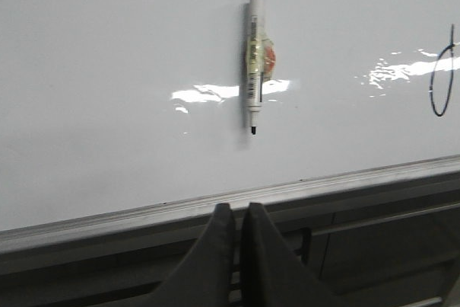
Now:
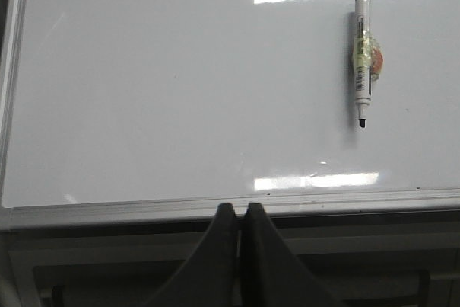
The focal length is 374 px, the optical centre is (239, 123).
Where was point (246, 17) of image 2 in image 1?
[130, 8]
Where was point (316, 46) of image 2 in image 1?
[210, 42]
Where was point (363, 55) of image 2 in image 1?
[256, 61]
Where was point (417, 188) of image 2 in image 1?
[301, 180]
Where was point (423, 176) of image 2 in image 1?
[307, 169]
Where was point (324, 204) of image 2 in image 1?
hidden
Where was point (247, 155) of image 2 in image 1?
[141, 166]
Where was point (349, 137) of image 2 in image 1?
[242, 139]
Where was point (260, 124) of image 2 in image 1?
[153, 132]
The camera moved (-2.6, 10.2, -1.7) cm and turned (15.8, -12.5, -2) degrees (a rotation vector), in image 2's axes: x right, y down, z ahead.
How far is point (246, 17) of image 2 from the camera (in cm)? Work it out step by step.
Same point in image 1: (130, 8)
Lens distortion: small
Without the rotation = (130, 8) rotated by (-15.8, 12.5, 2) degrees = (220, 115)
Disparity in y = 115 - 17 = 98 px
Pixels from centre = 115 - 123 = -8 px
Depth = (focal length * move down - pixels from centre * move ahead) / disparity = (374 * 10.2 - (-8) * (-1.7)) / 98 = (3814.8 - 13.6) / 98 = 3801.2 / 98 = 38.8 cm
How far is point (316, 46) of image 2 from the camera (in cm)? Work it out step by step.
Same point in image 1: (210, 42)
Lens distortion: small
Without the rotation = (210, 42) rotated by (-15.8, 12.5, 2) degrees = (293, 147)
Disparity in y = 147 - 46 = 101 px
Pixels from centre = 147 - 123 = 24 px
Depth = (focal length * move down - pixels from centre * move ahead) / disparity = (374 * 10.2 - 24 * (-1.7)) / 101 = (3814.8 - (-40.8)) / 101 = 3855.6 / 101 = 38.2 cm
